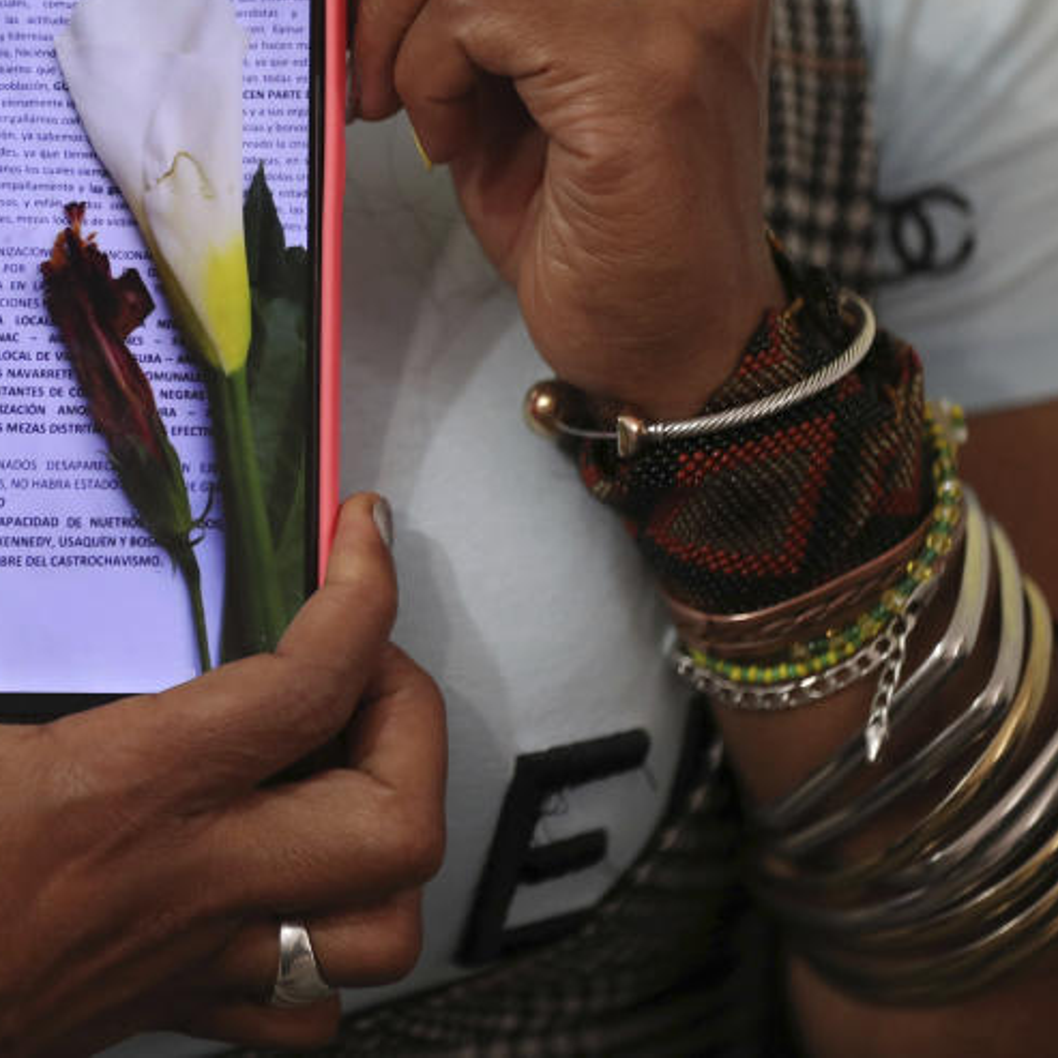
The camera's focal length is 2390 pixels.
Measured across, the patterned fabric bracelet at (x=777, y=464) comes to 4.0 cm.
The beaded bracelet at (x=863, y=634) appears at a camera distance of 43.3 cm.
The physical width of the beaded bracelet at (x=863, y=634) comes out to 1.1 cm.
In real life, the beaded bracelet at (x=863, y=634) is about 6.4 cm long.
